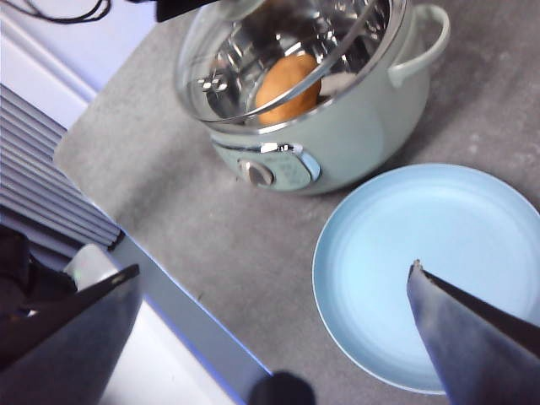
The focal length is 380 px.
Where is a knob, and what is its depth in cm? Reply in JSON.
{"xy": [256, 173], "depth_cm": 37.9}
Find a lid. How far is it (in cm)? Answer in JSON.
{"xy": [237, 40], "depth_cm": 44.2}
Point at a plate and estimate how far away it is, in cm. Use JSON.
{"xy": [450, 217], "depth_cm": 35.9}
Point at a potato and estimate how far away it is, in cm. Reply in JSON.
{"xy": [291, 67], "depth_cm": 39.9}
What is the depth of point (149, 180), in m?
0.60
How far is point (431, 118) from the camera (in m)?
0.42
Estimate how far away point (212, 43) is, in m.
0.43
